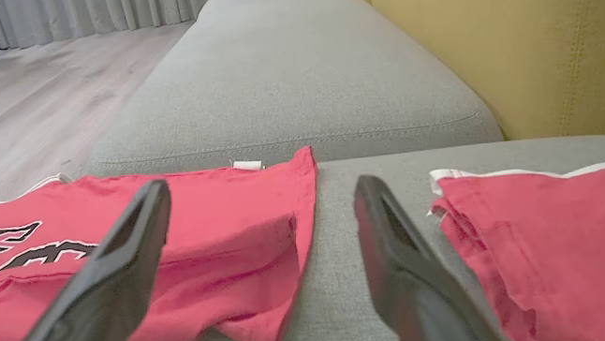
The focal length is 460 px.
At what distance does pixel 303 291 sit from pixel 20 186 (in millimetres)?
1312

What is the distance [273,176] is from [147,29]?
3419 millimetres

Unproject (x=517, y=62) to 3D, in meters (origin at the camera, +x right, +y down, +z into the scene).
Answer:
(0.263, -0.134, 0.588)

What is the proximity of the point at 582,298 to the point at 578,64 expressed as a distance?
0.399 meters

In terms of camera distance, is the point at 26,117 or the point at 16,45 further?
the point at 16,45

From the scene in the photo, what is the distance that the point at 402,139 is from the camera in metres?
0.566

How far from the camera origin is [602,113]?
525mm

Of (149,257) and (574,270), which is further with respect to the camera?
(574,270)

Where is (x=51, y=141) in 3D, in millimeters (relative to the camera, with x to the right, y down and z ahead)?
(-902, -102, 1569)

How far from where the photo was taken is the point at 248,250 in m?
0.249

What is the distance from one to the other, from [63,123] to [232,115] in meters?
1.404

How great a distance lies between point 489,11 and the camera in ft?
2.105

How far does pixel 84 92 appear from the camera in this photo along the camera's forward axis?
6.825 ft

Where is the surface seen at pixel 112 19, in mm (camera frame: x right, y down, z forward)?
(-1501, -1201, 3482)

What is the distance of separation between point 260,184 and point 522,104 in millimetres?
375

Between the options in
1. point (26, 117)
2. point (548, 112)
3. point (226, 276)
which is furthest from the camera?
point (26, 117)

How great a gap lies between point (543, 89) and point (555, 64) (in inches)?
1.33

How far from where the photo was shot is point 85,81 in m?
2.278

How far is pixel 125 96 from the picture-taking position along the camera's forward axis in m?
1.919

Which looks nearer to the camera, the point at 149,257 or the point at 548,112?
the point at 149,257

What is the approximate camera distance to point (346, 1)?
124.2 cm

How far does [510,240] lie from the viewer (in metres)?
0.230

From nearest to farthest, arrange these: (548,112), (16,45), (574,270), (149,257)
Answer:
(149,257)
(574,270)
(548,112)
(16,45)
